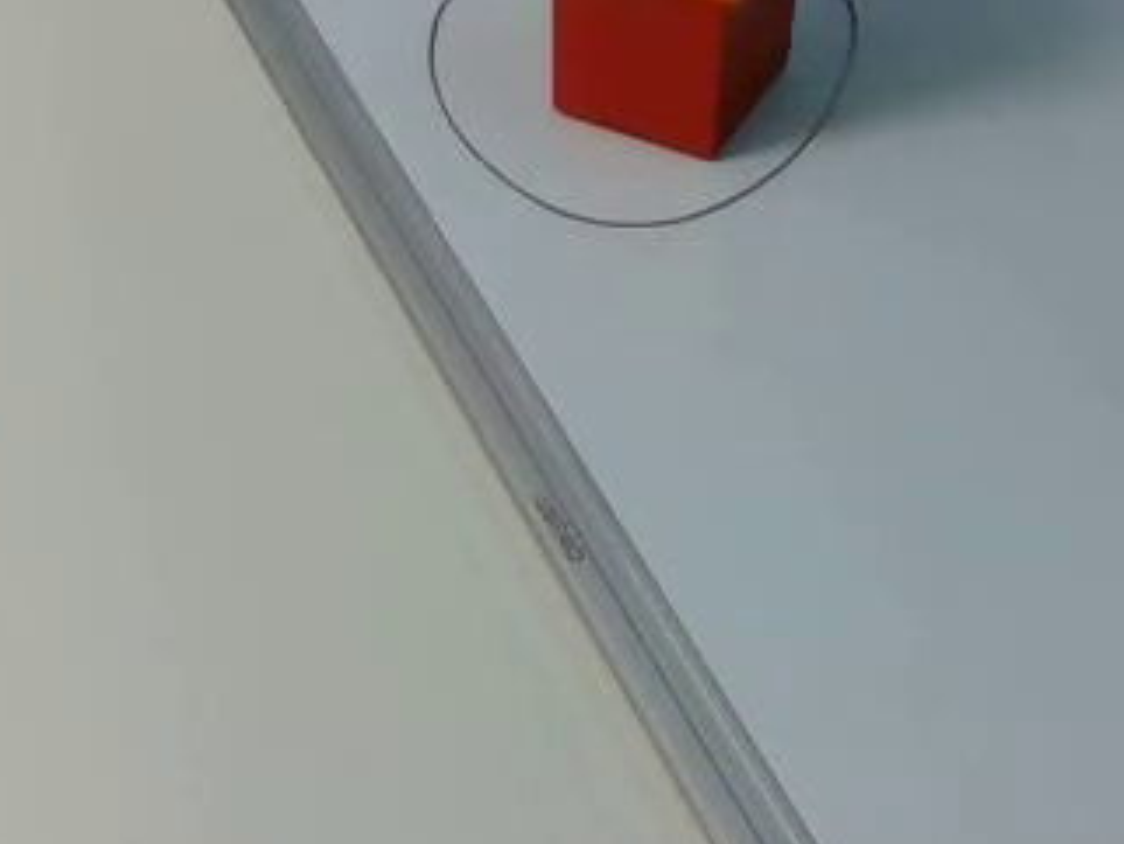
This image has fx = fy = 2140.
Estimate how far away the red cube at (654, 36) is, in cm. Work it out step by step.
Real size ≈ 6.5 cm
Edges: (554, 36), (789, 36)
Size in the image = 789 − 554 = 235 px
Depth = focal length × real size ÷ size in the image = 2140 × 6.5 ÷ 235 = 59.2 cm
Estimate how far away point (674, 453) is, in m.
0.515
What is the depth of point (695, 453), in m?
0.515
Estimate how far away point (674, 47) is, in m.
0.562
